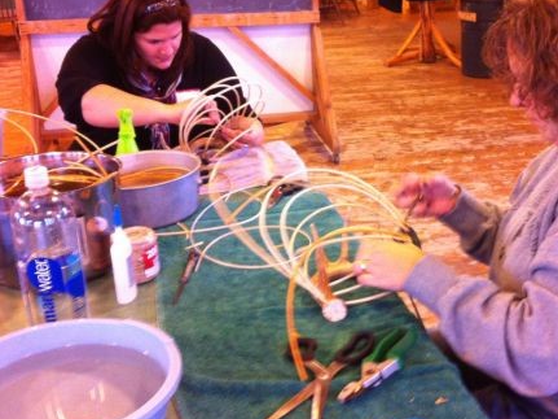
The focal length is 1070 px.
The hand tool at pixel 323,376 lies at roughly 143.7 centimeters from the camera.
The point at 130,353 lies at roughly 140.8 centimeters from the camera.
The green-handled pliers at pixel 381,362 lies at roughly 147.4 centimeters from the camera.
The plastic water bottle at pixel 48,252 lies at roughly 152.6 centimeters from the camera.
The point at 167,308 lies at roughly 163.1 centimeters from the camera.
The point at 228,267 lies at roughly 177.4 centimeters from the camera.
